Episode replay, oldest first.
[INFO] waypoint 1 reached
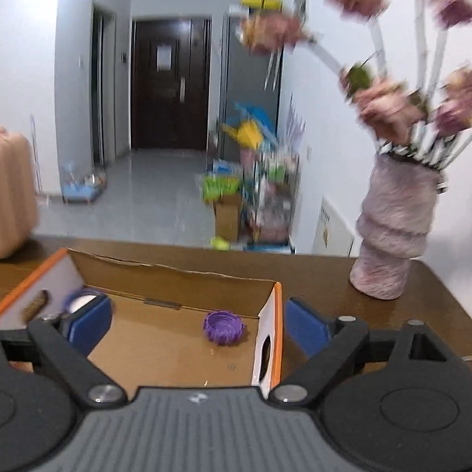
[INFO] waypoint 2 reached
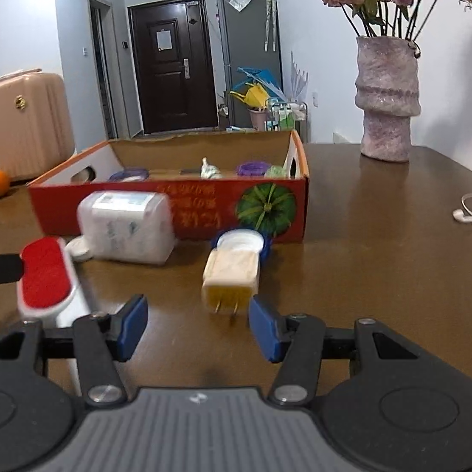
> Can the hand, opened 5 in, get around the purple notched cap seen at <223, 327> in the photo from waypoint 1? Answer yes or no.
Yes.
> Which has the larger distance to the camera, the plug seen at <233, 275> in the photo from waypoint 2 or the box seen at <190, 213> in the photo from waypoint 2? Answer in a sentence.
Of the plug seen at <233, 275> in the photo from waypoint 2 and the box seen at <190, 213> in the photo from waypoint 2, the one sitting further away is the box.
